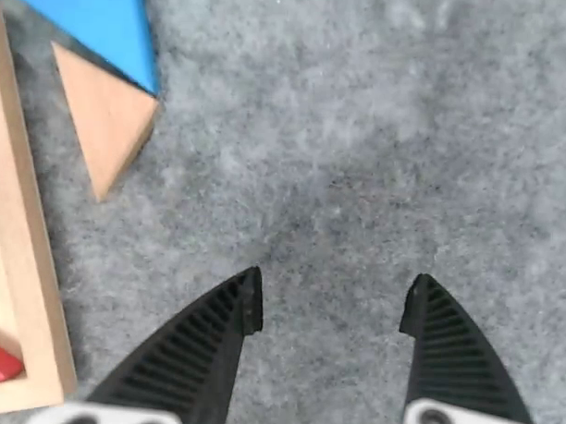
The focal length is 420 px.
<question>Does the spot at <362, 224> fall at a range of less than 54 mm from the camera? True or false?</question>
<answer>False</answer>
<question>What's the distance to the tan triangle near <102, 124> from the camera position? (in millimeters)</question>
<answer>124 mm</answer>
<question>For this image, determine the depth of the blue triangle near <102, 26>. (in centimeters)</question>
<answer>12.2 cm</answer>
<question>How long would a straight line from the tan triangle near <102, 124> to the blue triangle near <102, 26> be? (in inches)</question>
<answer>1.1 in</answer>
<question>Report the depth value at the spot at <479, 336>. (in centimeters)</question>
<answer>9.5 cm</answer>
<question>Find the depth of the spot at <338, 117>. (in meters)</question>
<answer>0.132 m</answer>
